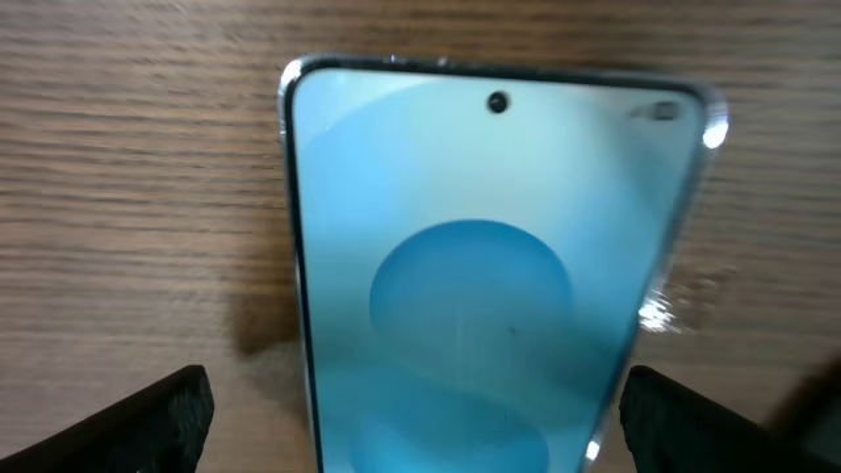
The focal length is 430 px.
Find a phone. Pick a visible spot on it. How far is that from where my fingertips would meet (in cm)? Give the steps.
Where the fingertips would meet: at (417, 388), depth ≈ 9.5 cm
Phone: at (492, 179), depth ≈ 7.5 cm
Ahead = object depth - fingertip depth = 7.5 - 9.5 = -2.0 cm
Right of the fingertips ≈ 1.3 cm
Down from the fingertips ≈ -4.4 cm
Distance = √(ahead² + right² + down²) = √((-2.0)² + 1.3² + (-4.4)²) = 5.0 cm
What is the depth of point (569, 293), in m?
0.084
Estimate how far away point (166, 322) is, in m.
0.103
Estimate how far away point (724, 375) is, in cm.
10.6
